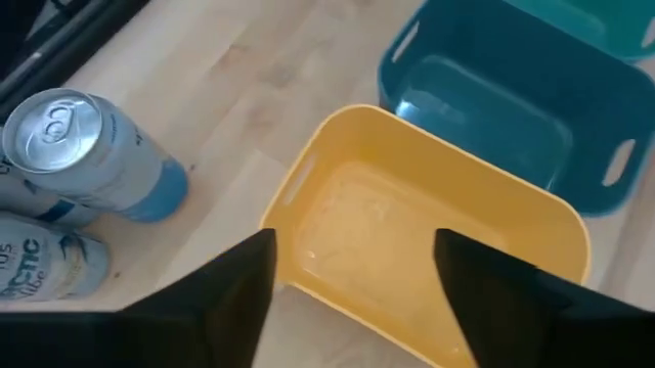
If a conveyor moved the silver soda can at (x=76, y=144) sideways until it reached the gripper, would it carry the silver soda can at (x=76, y=144) right or left in the camera image?
[A] right [B] left
A
Suppose two grippers wait at opposite side edges of the image. Which one, left or right, has the shorter reach to the blue-marked can at (x=33, y=202)?
[A] right [B] left
B
